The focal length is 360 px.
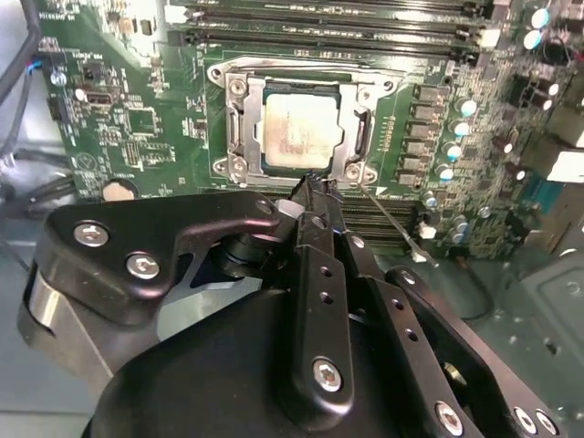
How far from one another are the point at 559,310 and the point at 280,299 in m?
0.179

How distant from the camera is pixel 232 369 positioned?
63 mm

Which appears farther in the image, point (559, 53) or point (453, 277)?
point (453, 277)

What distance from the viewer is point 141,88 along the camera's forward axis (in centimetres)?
20.0

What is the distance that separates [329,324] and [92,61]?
0.195 m

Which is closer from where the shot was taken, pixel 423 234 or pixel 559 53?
pixel 559 53

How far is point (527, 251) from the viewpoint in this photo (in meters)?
0.236

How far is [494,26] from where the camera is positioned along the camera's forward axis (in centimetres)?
16.7

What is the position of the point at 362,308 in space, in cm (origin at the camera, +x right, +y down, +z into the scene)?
(1.9, 2.5, 9.7)

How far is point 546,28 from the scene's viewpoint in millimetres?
179

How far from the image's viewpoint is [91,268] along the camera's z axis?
0.064 m

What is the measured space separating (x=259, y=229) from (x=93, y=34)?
0.157 metres

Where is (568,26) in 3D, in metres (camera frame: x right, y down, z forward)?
(0.139, -0.095, 0.179)

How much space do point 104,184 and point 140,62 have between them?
8.4 cm

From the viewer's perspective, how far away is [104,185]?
23.4cm

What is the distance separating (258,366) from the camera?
0.066 meters

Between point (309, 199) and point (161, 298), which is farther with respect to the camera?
point (309, 199)
